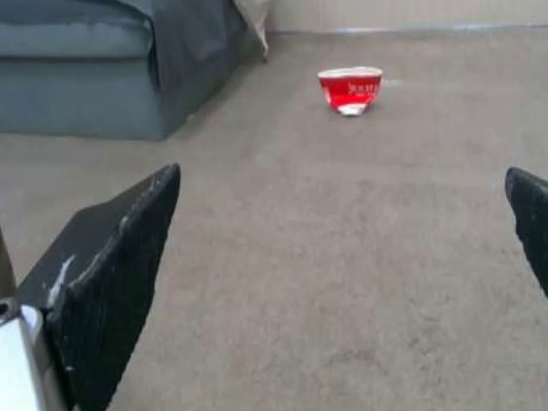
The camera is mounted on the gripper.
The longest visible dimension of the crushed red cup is 5 inches.
